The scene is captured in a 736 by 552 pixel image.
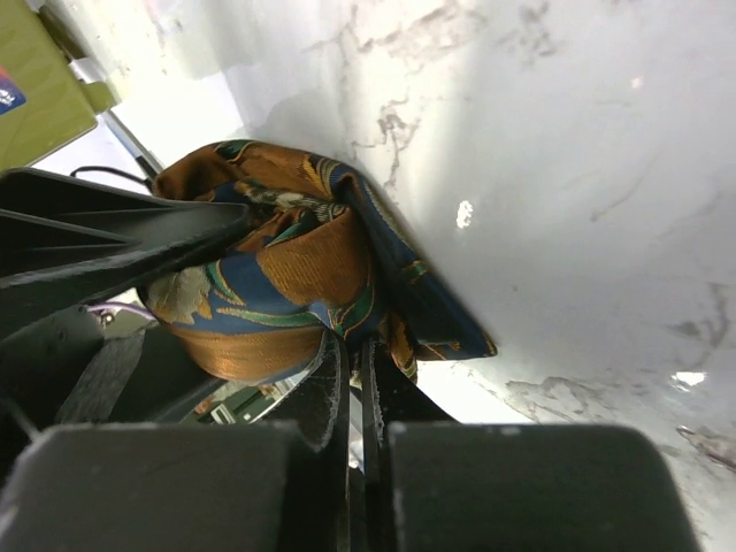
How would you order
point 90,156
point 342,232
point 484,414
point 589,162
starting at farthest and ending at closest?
point 90,156 → point 484,414 → point 342,232 → point 589,162

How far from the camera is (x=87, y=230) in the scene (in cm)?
13.7

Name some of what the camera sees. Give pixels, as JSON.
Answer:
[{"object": "tie", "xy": [288, 276]}]

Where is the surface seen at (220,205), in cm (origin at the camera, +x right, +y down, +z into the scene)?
(-4.9, -2.4, 15.0)

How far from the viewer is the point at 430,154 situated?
0.085 m

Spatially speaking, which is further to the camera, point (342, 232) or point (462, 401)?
point (462, 401)

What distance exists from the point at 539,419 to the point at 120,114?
53.7 centimetres

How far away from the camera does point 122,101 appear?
1.355ft

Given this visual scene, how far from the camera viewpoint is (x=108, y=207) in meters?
0.154

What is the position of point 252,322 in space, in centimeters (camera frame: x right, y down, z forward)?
(-3.3, 1.3, 13.0)

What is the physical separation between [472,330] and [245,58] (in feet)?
0.320

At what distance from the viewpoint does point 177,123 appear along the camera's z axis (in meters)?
0.263

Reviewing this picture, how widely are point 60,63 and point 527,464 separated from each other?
0.508 meters

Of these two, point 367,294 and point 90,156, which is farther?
point 90,156

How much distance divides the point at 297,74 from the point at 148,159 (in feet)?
1.693

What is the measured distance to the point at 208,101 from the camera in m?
0.184

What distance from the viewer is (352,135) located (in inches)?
4.13

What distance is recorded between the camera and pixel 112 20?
0.236m
